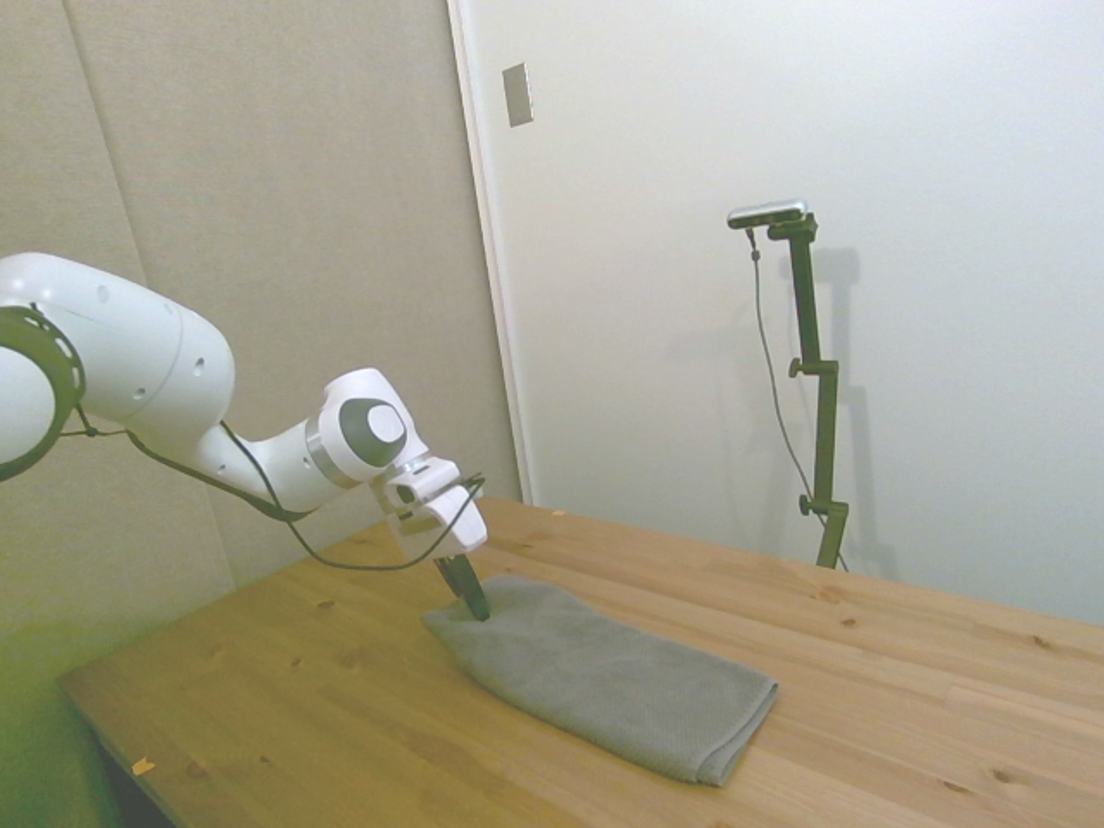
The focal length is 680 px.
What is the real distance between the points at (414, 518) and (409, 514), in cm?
2.4
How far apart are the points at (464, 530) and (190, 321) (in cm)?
36.3
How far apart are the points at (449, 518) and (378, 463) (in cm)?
10.2
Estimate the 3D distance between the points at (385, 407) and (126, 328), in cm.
30.8
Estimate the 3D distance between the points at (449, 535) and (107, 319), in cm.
42.2
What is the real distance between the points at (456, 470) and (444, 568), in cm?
14.7
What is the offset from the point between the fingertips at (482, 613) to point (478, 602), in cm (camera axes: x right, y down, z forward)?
-0.3, -1.7, -1.3
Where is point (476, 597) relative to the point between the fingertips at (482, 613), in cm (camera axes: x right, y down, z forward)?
-0.5, -2.3, -1.4
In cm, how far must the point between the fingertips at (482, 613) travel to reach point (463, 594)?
3.7
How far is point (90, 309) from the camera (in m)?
0.480
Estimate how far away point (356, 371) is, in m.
0.817
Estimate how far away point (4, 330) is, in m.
0.395
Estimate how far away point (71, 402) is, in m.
0.506
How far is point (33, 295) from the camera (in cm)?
45.4
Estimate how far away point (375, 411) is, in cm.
75.6
